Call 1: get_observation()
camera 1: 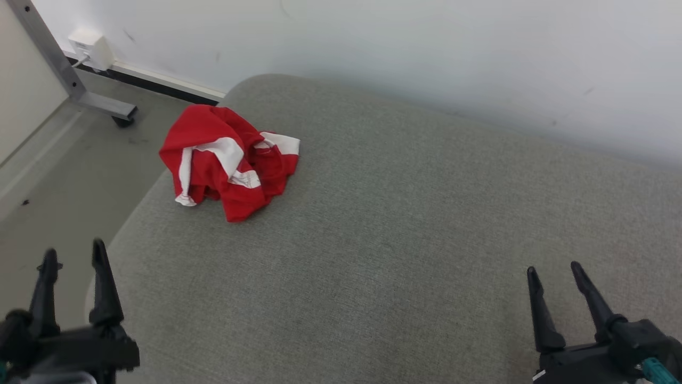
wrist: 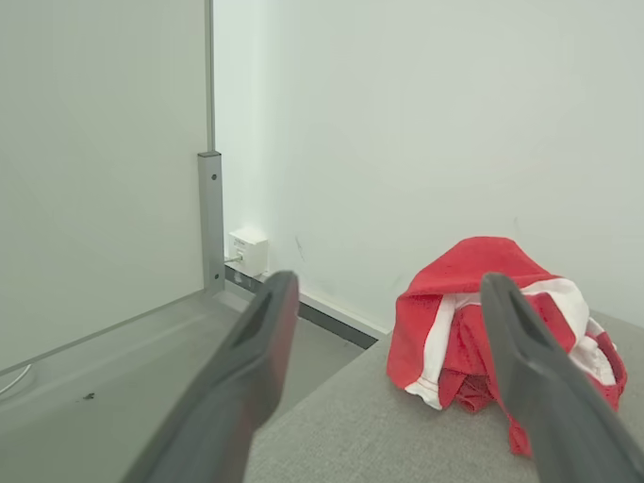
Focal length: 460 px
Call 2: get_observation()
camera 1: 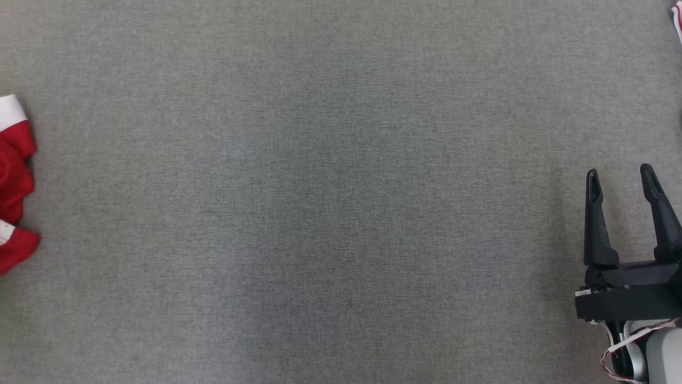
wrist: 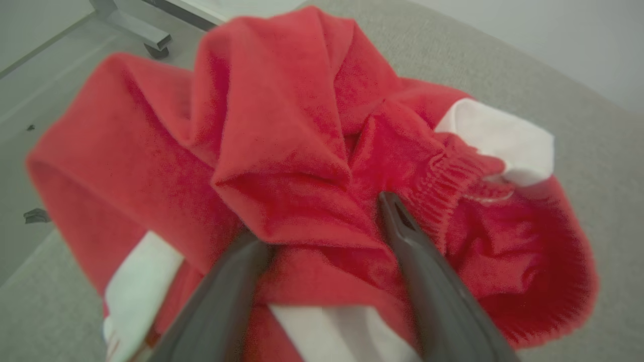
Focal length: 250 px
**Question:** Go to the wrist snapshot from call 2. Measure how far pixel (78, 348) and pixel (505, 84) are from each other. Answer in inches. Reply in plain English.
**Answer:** The actual distance between pixel (78, 348) and pixel (505, 84) is close to 10.5 inches.

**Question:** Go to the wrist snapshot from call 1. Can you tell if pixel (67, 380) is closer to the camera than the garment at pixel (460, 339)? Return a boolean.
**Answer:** False

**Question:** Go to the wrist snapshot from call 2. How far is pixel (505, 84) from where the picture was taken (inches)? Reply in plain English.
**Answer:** The picture puts pixel (505, 84) at a depth of 6.4 inches.

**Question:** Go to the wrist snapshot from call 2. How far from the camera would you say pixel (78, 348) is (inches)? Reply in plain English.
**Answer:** Seen from the camera, pixel (78, 348) lies at a depth of 3.2 inches.

